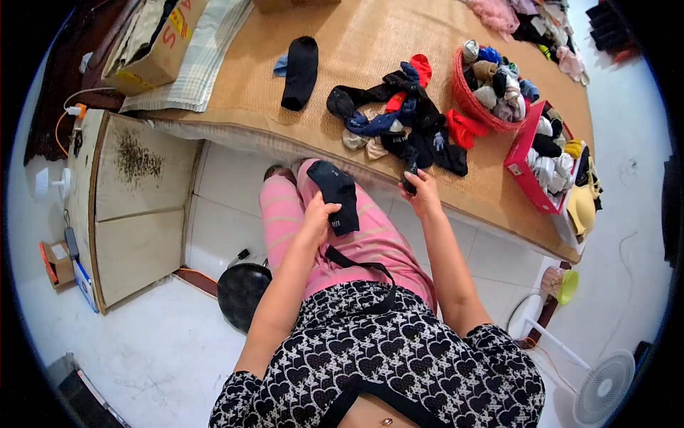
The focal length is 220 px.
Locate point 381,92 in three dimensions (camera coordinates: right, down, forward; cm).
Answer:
(10.0, -30.7, 50.6)

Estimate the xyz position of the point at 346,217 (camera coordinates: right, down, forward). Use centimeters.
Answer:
(0.7, 1.2, 46.1)

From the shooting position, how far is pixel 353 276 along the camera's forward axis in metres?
0.421

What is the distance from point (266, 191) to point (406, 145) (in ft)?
1.234

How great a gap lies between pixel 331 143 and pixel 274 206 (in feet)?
0.708

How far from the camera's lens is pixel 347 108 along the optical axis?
0.499 m

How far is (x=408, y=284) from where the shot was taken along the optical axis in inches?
16.87

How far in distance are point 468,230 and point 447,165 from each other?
0.644 meters

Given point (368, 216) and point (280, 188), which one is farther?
point (280, 188)

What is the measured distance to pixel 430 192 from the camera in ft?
1.441

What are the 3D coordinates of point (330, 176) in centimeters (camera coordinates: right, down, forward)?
(-2.9, -7.8, 48.5)

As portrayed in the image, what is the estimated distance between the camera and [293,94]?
51.6 cm

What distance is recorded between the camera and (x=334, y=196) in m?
0.477

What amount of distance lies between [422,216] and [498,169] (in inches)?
13.39

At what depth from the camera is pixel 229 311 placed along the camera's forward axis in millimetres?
736

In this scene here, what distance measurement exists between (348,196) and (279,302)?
0.261 metres

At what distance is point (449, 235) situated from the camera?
0.401 m

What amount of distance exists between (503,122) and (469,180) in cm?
19.9

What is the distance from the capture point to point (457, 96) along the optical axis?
20.33 inches
